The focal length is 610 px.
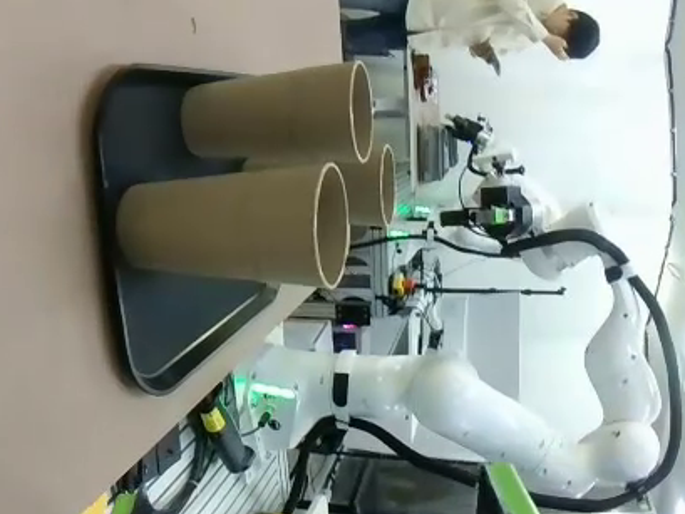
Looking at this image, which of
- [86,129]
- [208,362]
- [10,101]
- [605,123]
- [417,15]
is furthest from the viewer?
[605,123]

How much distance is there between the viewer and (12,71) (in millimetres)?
313

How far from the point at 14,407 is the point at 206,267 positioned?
0.532 feet

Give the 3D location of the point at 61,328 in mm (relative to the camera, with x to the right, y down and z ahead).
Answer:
(-186, 47, 371)

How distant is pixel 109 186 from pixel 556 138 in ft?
10.343

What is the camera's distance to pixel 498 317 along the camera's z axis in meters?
3.210

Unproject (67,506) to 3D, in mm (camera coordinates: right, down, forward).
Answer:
(-188, 171, 364)

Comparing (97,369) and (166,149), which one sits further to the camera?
(166,149)

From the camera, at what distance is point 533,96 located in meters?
3.139

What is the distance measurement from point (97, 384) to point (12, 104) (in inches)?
8.20

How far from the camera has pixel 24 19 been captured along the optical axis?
0.318 metres

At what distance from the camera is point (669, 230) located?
10.684ft

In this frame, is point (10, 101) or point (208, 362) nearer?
point (10, 101)

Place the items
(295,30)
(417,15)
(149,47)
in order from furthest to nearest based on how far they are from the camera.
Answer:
1. (417,15)
2. (295,30)
3. (149,47)

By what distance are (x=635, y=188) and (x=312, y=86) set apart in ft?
10.626

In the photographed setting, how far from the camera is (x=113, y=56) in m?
0.420

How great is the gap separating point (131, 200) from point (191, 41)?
208 mm

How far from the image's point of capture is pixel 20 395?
0.328m

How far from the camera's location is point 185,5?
20.81 inches

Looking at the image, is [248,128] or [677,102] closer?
[248,128]

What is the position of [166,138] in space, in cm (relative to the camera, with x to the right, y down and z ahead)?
(-14.9, -10.2, 49.8)

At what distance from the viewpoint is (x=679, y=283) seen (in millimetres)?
3543

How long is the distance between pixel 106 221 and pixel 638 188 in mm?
3387
